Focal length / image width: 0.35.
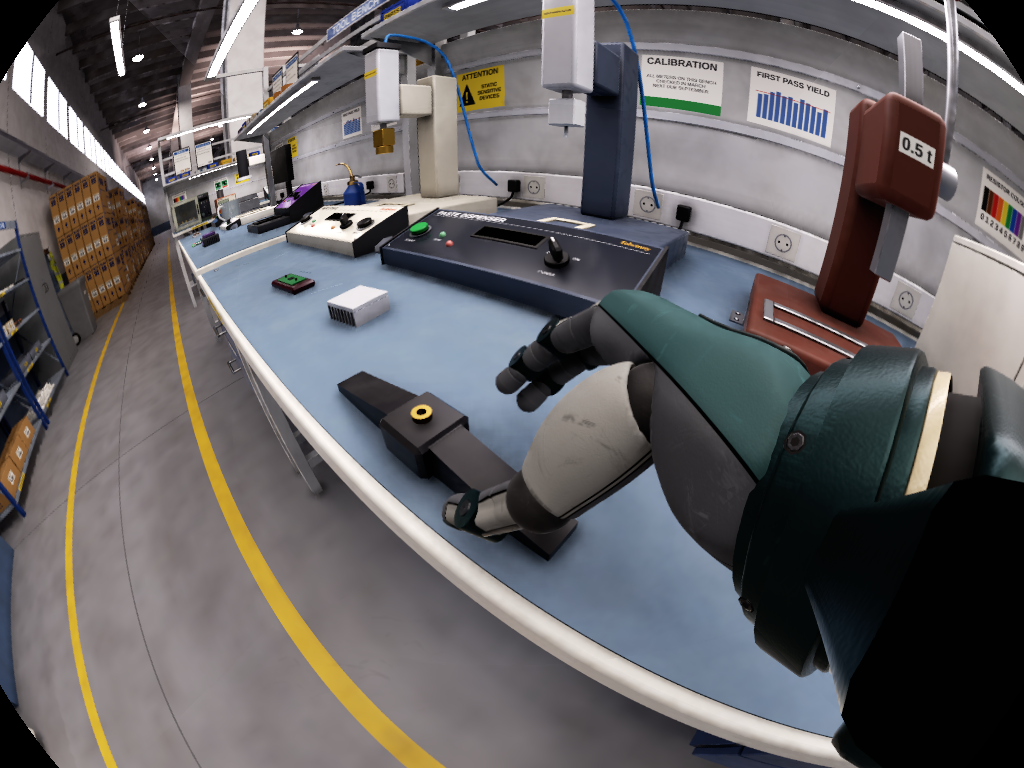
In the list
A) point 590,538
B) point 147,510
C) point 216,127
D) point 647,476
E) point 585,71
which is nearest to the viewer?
point 590,538

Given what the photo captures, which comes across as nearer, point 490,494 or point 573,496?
point 573,496

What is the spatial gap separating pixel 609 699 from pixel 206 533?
57.38 inches

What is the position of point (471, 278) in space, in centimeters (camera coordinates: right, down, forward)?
(-4.8, -12.4, 40.8)

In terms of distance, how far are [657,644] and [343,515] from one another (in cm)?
121.4

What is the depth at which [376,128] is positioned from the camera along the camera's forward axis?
1.132m

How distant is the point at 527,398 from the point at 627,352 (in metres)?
0.107

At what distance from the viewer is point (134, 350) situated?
208.3 centimetres

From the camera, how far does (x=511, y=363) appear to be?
0.627 ft

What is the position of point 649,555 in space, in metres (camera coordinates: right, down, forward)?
(0.068, 0.085, 0.155)

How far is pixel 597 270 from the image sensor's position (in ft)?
1.156

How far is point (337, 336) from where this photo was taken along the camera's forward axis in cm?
33.0

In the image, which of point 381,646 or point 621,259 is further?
point 381,646

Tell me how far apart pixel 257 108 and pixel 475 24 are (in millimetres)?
4924

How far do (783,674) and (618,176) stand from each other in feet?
2.196

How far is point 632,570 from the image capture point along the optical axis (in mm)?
149

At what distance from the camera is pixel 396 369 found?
0.283m

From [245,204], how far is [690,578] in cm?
266.7

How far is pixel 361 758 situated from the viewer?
1.542ft

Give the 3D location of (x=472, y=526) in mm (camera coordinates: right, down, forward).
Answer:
(-14, 52, 123)

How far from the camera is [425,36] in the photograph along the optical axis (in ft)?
2.251

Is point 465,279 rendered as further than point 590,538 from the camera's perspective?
Yes

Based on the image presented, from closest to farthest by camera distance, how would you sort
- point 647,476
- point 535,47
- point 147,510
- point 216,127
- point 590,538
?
point 590,538 < point 647,476 < point 535,47 < point 147,510 < point 216,127
